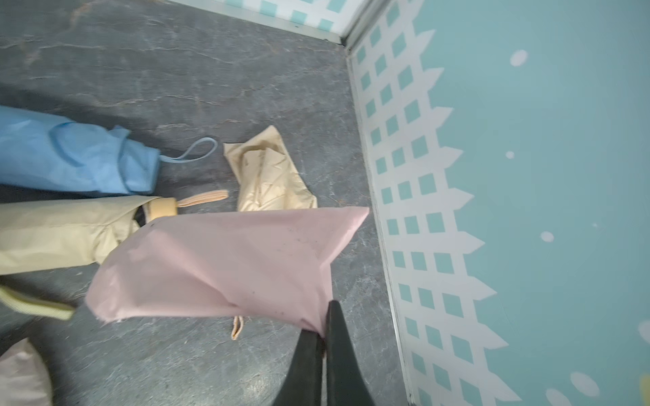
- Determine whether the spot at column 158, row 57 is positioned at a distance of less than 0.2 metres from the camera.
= Nope.
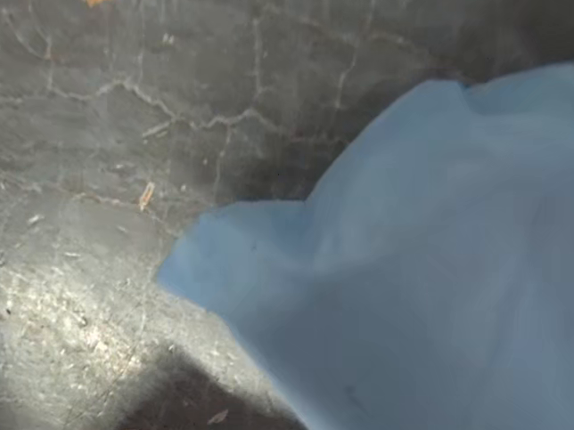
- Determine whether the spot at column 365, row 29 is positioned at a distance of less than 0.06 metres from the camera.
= Nope.
